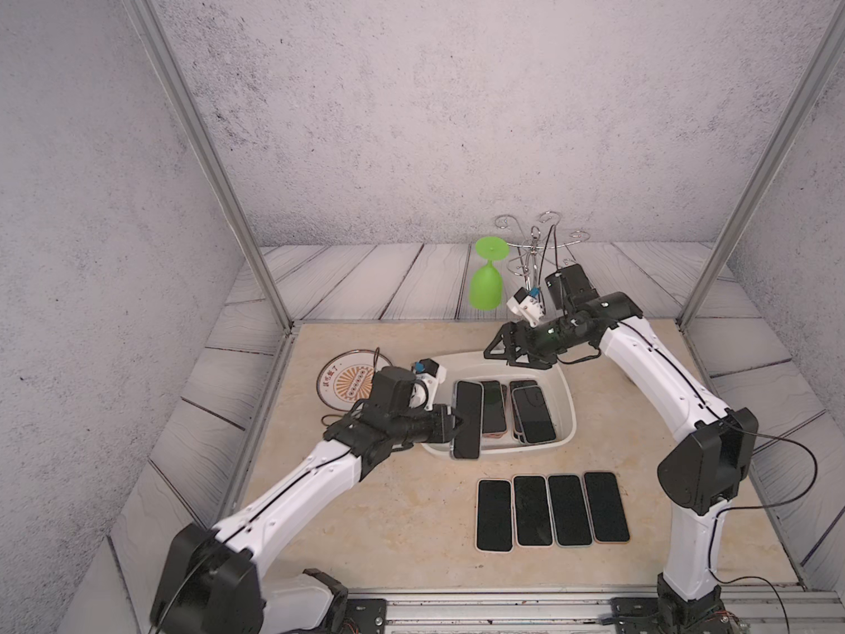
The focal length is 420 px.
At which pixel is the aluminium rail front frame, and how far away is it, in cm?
(770, 630), 75.8 cm
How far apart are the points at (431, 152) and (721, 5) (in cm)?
56.8
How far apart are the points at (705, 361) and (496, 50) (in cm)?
95.4
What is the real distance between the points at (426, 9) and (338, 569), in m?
1.028
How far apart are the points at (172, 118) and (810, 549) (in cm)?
149.5
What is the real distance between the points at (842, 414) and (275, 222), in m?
1.248
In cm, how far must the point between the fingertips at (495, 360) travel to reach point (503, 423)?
22.4
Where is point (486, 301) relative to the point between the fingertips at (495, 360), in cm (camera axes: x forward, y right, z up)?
18.3, -0.7, 13.6
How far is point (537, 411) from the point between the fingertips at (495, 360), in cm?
23.9
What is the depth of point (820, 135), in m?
0.793
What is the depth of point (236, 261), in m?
1.034
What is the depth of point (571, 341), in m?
0.707
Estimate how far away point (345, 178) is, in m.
0.951
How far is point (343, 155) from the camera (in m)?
0.910
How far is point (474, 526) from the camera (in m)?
0.851
